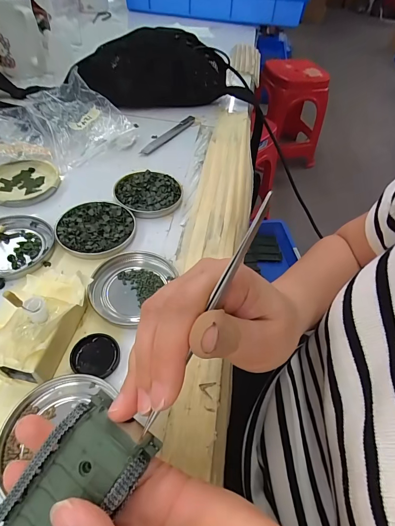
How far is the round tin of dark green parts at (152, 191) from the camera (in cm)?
37.0
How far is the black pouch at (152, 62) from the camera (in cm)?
51.4
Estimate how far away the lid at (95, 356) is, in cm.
24.3
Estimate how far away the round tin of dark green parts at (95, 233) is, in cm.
32.7
